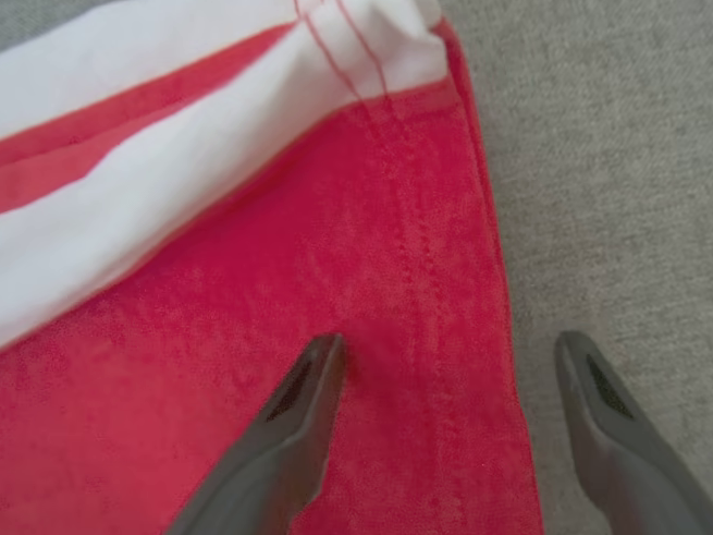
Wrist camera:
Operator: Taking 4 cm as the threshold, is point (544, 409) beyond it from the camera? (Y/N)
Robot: Y
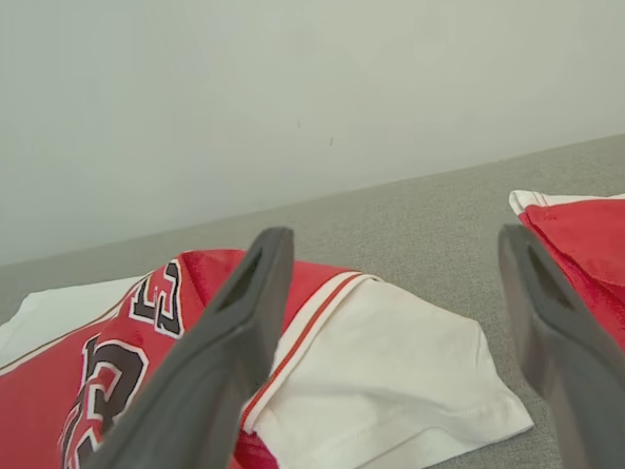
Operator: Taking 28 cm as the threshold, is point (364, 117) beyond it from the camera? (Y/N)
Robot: Y
